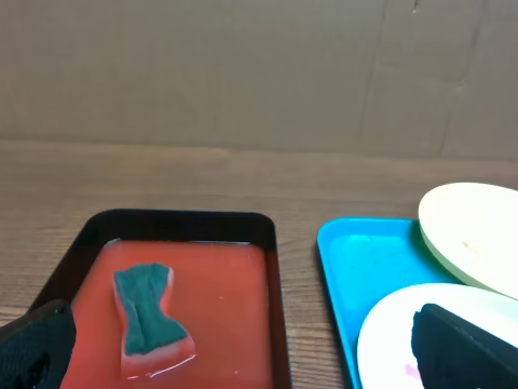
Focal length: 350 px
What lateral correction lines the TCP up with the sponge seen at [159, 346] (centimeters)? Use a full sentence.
For the fingers to line up with the sponge seen at [159, 346], the hand should shift 5.9 centimeters left.
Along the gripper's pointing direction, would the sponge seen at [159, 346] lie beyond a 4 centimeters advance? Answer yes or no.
yes
